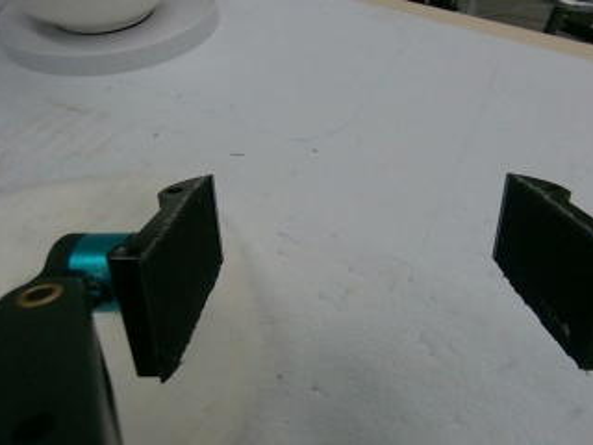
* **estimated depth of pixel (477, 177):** 22 cm
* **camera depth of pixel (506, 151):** 23 cm
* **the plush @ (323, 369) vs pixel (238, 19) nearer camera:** the plush @ (323, 369)
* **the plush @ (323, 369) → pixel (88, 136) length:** 20 cm
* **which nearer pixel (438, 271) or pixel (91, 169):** pixel (438, 271)
